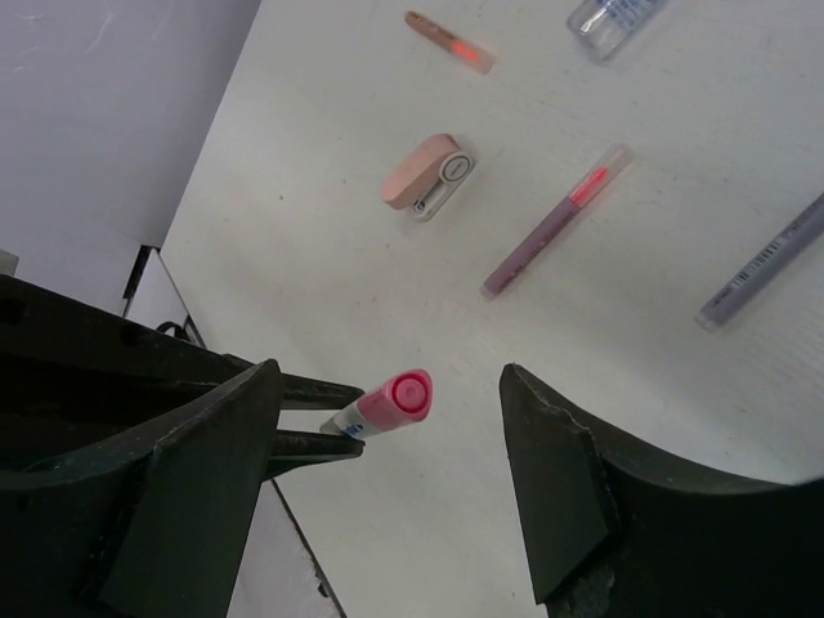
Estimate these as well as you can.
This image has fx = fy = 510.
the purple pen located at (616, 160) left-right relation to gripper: right
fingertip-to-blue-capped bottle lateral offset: 0.114 m to the right
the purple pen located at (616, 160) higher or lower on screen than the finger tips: higher
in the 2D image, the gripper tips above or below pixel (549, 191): below
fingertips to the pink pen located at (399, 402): 0.028 m
